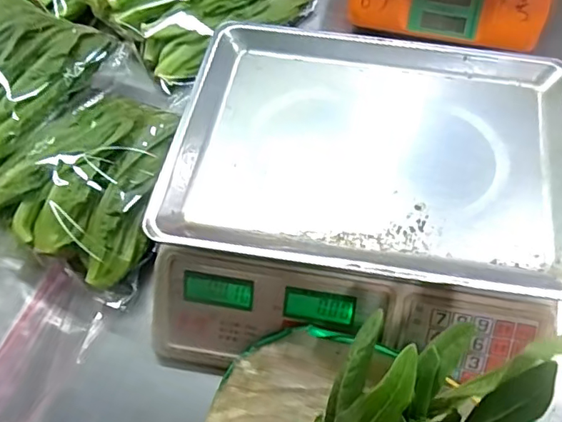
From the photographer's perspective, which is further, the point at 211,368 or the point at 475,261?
the point at 211,368

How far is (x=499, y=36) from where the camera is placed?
2.036 ft

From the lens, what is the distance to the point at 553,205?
42.2 cm

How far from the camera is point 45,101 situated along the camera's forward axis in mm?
560

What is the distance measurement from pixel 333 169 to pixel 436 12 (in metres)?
0.29

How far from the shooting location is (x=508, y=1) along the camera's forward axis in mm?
602

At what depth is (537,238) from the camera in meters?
0.41

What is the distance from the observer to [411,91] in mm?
505

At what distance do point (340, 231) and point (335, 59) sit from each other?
18.8 centimetres

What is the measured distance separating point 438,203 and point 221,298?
198 millimetres

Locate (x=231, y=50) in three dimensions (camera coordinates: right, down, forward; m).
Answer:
(-0.045, -0.152, 0.529)

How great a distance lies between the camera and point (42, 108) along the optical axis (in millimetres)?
559

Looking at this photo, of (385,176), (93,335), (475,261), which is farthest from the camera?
(93,335)

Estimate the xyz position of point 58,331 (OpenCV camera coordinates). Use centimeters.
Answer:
(-20.0, 11.0, 52.4)

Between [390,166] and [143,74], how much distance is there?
1.112 ft

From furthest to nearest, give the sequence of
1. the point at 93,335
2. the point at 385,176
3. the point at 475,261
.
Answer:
1. the point at 93,335
2. the point at 385,176
3. the point at 475,261

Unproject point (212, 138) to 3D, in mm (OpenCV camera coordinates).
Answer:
(-58, -62, 485)

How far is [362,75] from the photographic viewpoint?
517 mm

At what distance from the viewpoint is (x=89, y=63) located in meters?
0.58

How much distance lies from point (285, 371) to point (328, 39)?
0.31 metres

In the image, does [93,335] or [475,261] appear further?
[93,335]

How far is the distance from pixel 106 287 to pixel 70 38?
0.864ft

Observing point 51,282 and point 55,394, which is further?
point 51,282
